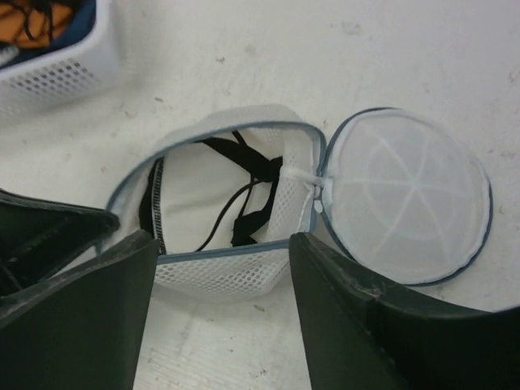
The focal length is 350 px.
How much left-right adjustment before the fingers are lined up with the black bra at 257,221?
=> Looks like 2.7cm right.
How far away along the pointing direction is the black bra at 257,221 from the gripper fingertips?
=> About 9.2cm along the axis.
